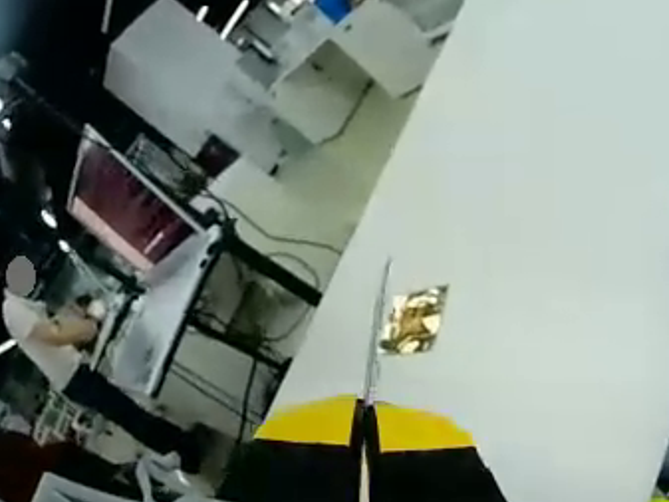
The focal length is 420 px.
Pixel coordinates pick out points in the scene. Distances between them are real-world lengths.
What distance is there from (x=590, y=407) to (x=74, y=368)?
220.3 centimetres

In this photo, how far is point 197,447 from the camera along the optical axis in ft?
6.645

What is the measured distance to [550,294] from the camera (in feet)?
0.847

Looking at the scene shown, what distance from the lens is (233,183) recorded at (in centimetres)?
188.9

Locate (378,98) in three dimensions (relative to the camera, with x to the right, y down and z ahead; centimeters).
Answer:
(35.1, -123.8, 324.0)

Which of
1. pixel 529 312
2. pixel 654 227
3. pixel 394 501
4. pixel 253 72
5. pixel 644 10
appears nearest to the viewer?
pixel 394 501

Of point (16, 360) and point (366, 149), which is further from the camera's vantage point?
point (16, 360)

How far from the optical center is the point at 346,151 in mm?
3071

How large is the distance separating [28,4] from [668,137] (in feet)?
11.697

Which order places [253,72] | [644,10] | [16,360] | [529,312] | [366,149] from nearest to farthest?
[529,312] < [644,10] < [366,149] < [253,72] < [16,360]

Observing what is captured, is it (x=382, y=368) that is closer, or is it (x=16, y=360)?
(x=382, y=368)

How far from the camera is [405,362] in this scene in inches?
13.34

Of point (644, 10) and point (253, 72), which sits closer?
point (644, 10)

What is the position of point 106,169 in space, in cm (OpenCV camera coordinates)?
(-33.4, -11.0, 53.9)

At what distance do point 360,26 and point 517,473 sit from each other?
8.603 feet

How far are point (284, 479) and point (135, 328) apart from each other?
0.724 meters

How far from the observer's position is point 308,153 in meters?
3.873

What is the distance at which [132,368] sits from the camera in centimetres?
58.7

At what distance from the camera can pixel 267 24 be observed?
15.220 feet

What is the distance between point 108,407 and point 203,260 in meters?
1.830

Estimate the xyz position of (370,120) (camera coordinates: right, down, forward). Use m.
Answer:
(0.267, -0.985, 3.051)

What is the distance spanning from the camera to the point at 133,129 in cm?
445.2

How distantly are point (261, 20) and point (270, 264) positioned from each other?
4.835 m
